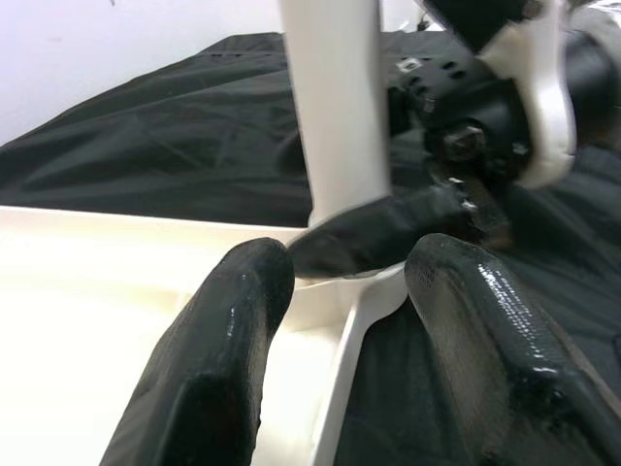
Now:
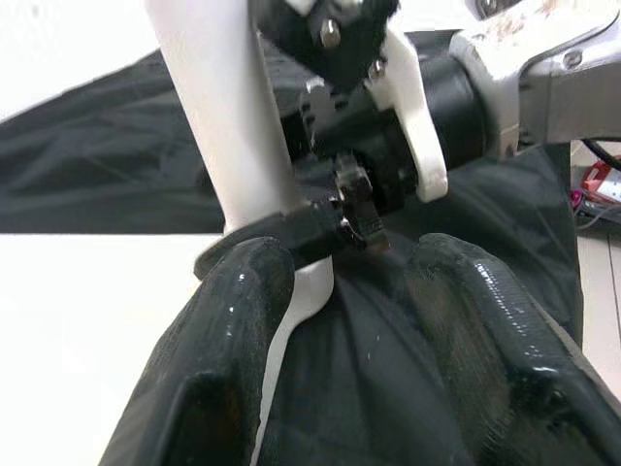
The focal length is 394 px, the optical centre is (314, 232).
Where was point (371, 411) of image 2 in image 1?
[446, 415]
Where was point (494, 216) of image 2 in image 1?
[572, 224]
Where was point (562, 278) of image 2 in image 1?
out of view
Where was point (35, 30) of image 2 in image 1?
[104, 18]
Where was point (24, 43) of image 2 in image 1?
[94, 30]
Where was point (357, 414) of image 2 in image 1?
[432, 417]
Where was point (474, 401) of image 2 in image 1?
on the gripper
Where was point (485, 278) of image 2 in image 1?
on the gripper
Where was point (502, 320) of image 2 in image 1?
on the gripper
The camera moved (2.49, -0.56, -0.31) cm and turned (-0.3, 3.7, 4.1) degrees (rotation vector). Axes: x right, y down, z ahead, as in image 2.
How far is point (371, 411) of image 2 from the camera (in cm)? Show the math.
Match in image 1: (446, 415)
Lens distortion: small
With the camera's turn undone = (446, 415) rotated by (0.3, -3.7, -4.1) degrees = (430, 400)
Shift in x = 430 - 371 = 59 px
Pixels from centre = 430 - 314 = 116 px
Depth = (focal length * move right - pixels from centre * move ahead) / shift = (394 * 2.49 - 116 * (-0.31)) / 59 = (981.06 - (-35.96)) / 59 = 1017.02 / 59 = 17.2 cm
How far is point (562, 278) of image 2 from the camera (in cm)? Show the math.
Match in image 1: out of view, so can't triangulate
Depth by eye: about 21.7 cm
